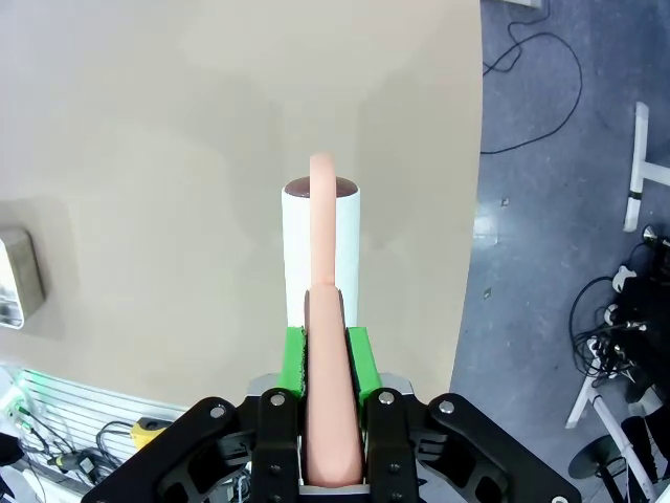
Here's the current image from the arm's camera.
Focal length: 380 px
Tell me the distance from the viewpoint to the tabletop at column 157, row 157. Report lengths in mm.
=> It's 330 mm away.
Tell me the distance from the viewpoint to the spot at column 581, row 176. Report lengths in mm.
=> It's 1135 mm away.
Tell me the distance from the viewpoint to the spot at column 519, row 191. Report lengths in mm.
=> It's 1181 mm away.
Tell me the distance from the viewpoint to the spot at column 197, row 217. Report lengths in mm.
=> It's 348 mm away.
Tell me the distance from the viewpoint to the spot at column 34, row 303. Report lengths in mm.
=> It's 372 mm away.
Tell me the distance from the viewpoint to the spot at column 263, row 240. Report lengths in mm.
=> It's 351 mm away.
